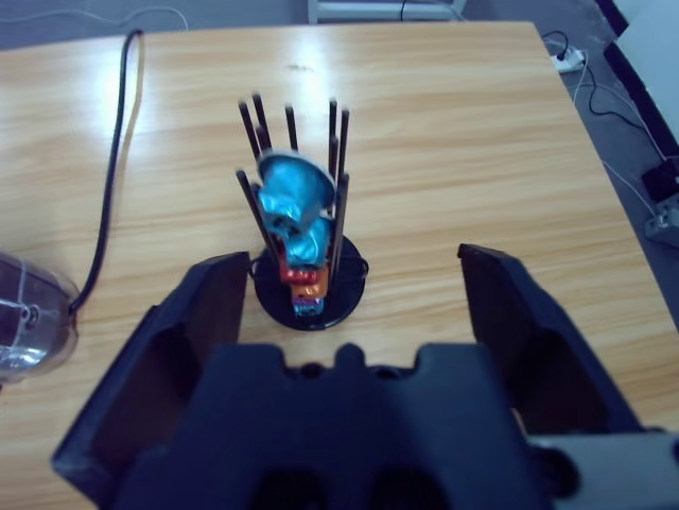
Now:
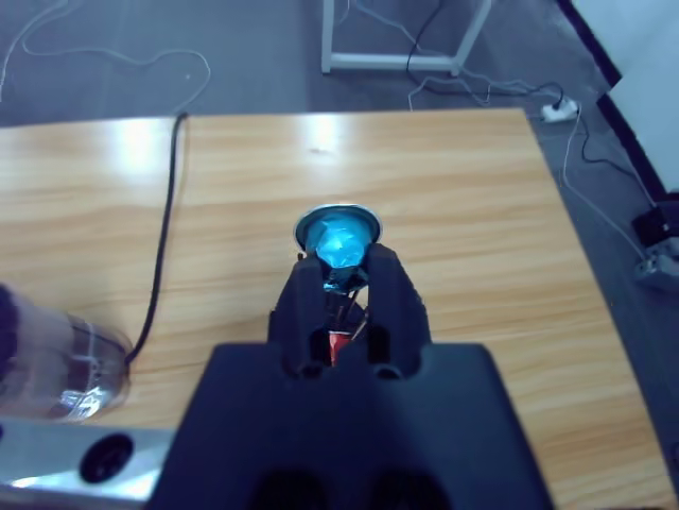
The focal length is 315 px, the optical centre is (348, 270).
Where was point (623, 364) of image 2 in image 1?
[655, 301]
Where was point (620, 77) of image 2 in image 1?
[626, 24]
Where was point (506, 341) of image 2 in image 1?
hidden
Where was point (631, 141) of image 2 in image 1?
[641, 93]
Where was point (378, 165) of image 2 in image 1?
[367, 82]
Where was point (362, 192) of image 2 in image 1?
[351, 111]
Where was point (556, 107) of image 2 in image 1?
[561, 58]
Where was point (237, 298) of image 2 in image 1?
[202, 234]
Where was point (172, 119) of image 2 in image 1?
[123, 37]
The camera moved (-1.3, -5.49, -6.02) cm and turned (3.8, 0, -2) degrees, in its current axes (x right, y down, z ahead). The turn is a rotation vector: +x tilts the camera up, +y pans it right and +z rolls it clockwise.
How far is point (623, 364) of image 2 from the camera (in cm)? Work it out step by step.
Match in image 1: (655, 301)
Lens distortion: too large to triangulate
Estimated depth ≈ 41.2 cm
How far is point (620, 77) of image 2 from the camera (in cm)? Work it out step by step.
Match in image 1: (626, 24)
Lens distortion: too large to triangulate
Estimated depth ≈ 179.7 cm
